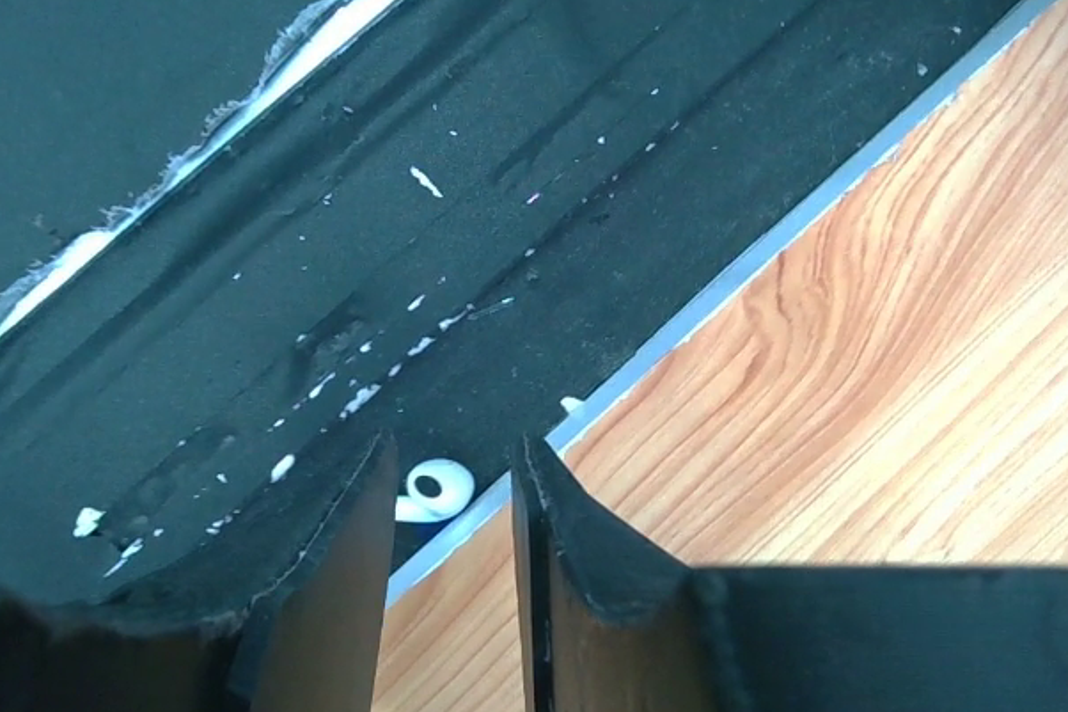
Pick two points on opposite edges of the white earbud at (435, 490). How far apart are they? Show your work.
Real span ≈ 1.4 cm
Edges: (435, 460), (435, 521)
Span in pixels = 521 − 460 = 61 px
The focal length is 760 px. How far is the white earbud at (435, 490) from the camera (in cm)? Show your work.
Depth = focal length × real span ÷ span in pixels = 760 × 1.4 ÷ 61 = 17.4 cm
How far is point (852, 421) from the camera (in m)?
0.19
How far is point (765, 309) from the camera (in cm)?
18.3
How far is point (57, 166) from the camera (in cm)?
15.4
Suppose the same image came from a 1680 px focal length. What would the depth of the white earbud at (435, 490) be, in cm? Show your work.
Depth = focal length × real span ÷ span in pixels = 1680 × 1.4 ÷ 61 = 38.6 cm
